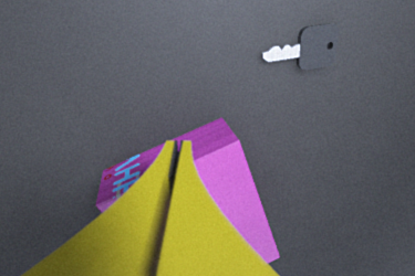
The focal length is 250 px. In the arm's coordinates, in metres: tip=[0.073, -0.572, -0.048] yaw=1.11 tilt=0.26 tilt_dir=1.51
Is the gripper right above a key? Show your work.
Key: at (309, 48)
Spot straight below the gripper: (166, 102)
Gap right in the picture ~ 0.077 m
Gap up in the picture ~ 0.023 m
Picture right, in the arm's axes = (cos(yaw), sin(yaw)) = (cos(1.11), sin(1.11)) = (0.445, 0.896)
Picture up, in the arm's axes = (-sin(yaw), cos(yaw)) = (-0.896, 0.445)
Move = gap right * picture right + gap up * picture up = 0.077 * (0.445, 0.896) + 0.023 * (-0.896, 0.445) = (0.014, 0.079) m
Goal = tip + move = (0.073, -0.572) + (0.014, 0.079) = (0.087, -0.493) m
Distance to move = sqrt(0.014**2 + 0.079**2) = 0.080 m
Lined up (within 0.02 m)? 0.080 >= 0.02, so no
